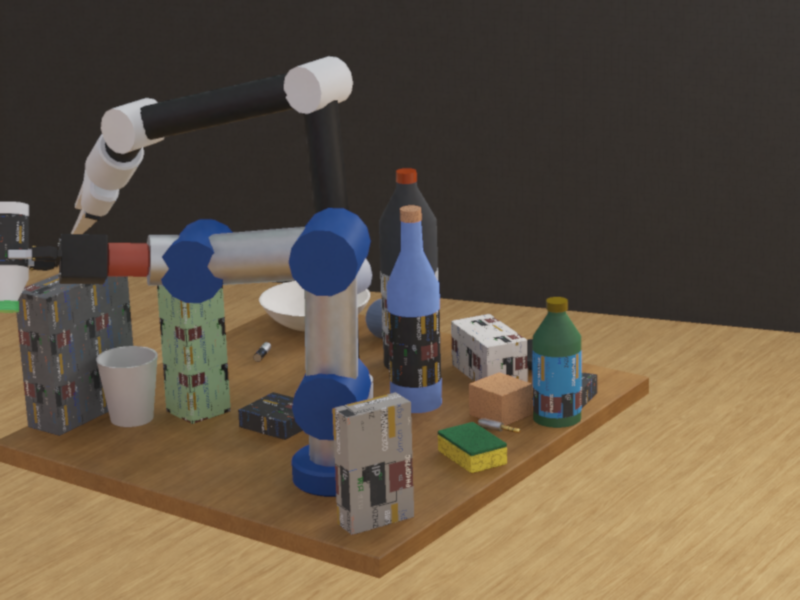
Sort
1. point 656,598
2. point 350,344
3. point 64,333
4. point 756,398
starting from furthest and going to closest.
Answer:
point 756,398 → point 656,598 → point 64,333 → point 350,344

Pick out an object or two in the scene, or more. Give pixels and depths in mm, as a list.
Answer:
- bottle (414, 320): 2767 mm
- plug (496, 425): 2739 mm

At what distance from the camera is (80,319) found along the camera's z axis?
276.9cm

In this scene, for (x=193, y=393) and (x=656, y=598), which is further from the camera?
(x=656, y=598)

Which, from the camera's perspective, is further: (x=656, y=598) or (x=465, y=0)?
(x=465, y=0)

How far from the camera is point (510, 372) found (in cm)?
288.8

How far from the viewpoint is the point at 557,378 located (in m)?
2.724

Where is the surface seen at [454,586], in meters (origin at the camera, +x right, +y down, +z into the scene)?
(0.114, 0.598, 4.019)

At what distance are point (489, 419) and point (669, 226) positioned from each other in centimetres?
273.2

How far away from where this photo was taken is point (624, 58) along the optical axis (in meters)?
5.273

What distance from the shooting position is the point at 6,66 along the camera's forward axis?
19.625 ft

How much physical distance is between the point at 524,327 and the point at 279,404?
8.941 ft

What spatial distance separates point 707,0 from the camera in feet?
16.862

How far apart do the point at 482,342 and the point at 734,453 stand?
1883 millimetres

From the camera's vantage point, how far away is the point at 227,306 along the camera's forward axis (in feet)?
18.706

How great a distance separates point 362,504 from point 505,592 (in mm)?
1606

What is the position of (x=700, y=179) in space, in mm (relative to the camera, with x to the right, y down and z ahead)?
(829, -332, 5309)

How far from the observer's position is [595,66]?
530.9cm
